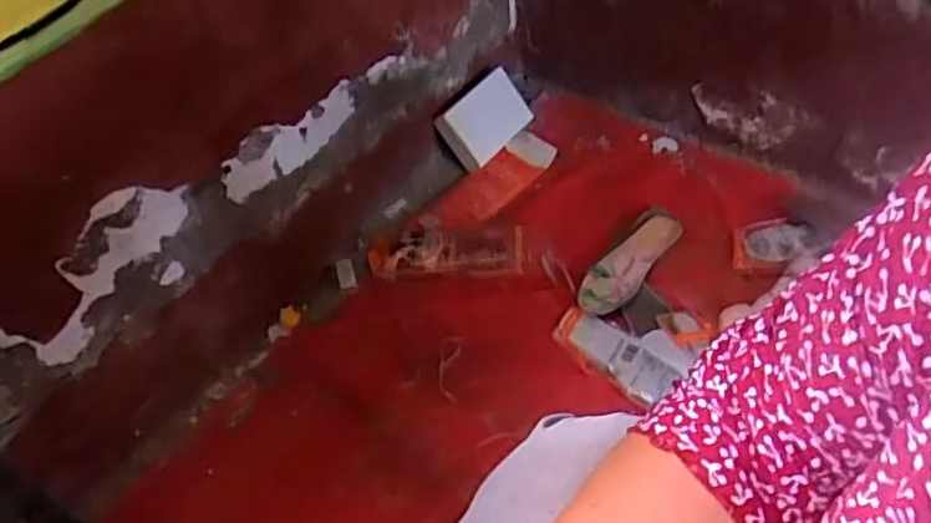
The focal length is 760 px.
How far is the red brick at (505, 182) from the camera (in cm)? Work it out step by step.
Endpoints: (444, 220), (541, 138)
True size ≈ 20.2 cm
Size in pixels = √((541 - 444)² + (220 - 138)²) = 127 px
Distance = focal length · true size / size in pixels = 760 · 20.2 / 127 = 120.9 cm
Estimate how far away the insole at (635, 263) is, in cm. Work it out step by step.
Endpoints: (583, 311), (676, 218)
True size ≈ 18.5 cm
Size in pixels = √((676 - 583)² + (311 - 218)²) = 132 px
Distance = focal length · true size / size in pixels = 760 · 18.5 / 132 = 106.5 cm
